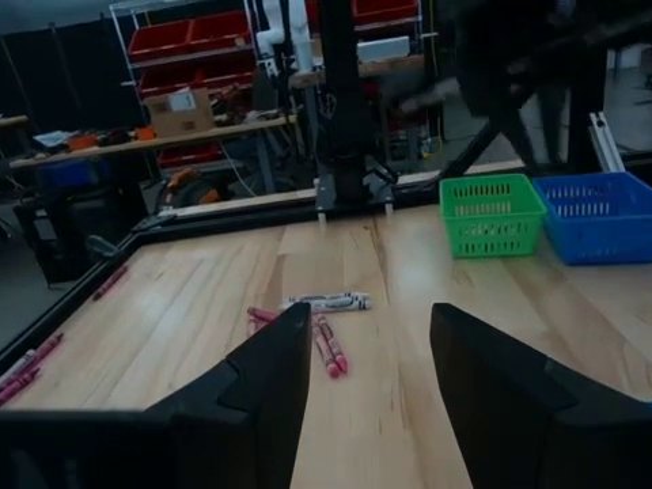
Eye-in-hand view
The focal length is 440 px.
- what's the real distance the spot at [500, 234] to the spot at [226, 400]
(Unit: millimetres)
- Around 473 mm, point to point.
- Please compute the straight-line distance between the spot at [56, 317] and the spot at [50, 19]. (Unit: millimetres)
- Estimated: 4389 mm.
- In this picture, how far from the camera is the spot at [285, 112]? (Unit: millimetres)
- Maybe 2720 mm.
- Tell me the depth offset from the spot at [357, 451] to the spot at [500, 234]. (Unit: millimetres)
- The spot at [500, 234] sits 194 mm further back.
